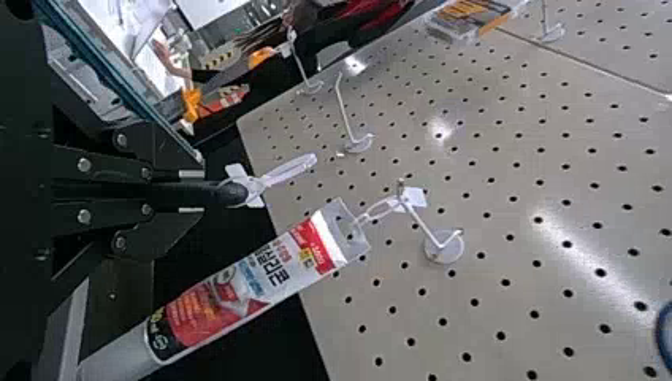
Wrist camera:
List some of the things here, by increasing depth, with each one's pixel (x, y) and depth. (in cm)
1. silicone sealant tube: [332, 237], 24.0 cm
2. white metal hook: [442, 246], 30.0 cm
3. white metal hook: [354, 146], 42.8 cm
4. white metal hook: [549, 34], 43.7 cm
5. white metal hook: [313, 88], 55.1 cm

